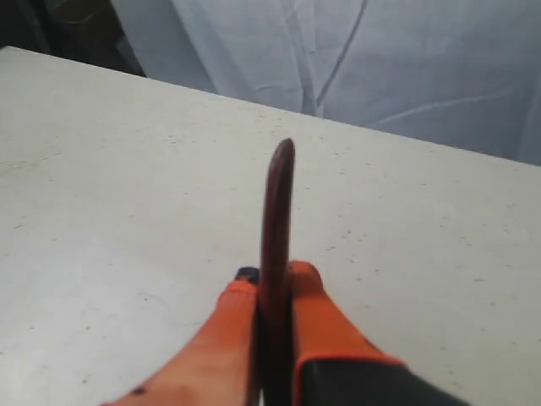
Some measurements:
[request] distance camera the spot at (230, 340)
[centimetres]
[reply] roughly 7.9 centimetres
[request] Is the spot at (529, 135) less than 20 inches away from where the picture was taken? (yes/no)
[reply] yes
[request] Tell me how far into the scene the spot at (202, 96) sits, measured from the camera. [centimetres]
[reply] roughly 47.1 centimetres
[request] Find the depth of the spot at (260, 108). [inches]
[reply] roughly 16.9 inches
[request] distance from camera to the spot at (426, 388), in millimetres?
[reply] roughly 63 millimetres
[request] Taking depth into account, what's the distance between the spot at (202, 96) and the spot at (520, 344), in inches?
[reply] roughly 14.8 inches
